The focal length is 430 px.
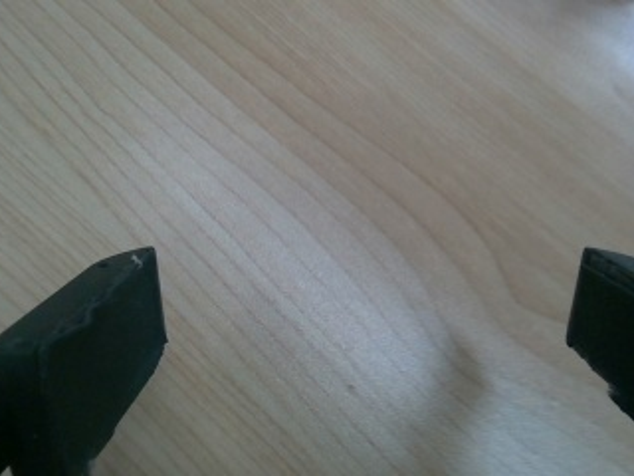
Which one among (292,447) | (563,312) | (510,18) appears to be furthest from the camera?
(510,18)

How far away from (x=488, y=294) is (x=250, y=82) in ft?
0.36

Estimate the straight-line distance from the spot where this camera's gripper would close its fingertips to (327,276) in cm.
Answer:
1.7

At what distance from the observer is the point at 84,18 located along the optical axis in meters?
0.16

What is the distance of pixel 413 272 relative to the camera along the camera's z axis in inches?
5.12

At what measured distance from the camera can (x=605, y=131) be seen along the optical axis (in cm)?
16.2

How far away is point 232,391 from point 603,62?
0.20 meters

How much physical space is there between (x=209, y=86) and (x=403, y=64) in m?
0.07

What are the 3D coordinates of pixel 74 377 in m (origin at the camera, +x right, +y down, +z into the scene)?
(-0.036, 0.021, 0.063)

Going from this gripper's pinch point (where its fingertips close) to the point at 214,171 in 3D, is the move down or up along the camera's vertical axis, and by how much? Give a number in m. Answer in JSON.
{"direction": "up", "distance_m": 0.030}

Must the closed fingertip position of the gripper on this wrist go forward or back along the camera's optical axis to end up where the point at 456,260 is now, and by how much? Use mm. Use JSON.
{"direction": "forward", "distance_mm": 21}

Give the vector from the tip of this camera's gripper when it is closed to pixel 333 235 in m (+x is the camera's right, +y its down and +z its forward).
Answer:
(-0.006, -0.009, 0.021)

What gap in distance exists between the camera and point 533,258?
13.6 centimetres

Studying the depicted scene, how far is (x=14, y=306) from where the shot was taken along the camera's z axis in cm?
11.6

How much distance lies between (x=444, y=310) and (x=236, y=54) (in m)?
0.12

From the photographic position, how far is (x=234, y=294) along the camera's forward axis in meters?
0.12

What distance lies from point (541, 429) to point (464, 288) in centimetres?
4.3

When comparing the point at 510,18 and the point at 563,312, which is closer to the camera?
the point at 563,312

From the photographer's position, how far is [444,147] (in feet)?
0.50

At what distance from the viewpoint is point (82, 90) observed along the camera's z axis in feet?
0.49

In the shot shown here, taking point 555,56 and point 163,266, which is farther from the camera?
point 555,56

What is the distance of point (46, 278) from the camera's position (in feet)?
0.39

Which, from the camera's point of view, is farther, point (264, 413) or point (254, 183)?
point (254, 183)

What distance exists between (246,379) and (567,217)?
0.383 ft

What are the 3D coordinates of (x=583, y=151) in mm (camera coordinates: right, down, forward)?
(99, -32, 157)

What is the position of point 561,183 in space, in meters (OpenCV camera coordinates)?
(0.087, -0.019, 0.150)

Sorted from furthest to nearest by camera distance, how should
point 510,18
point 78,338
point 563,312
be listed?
point 510,18 > point 563,312 > point 78,338
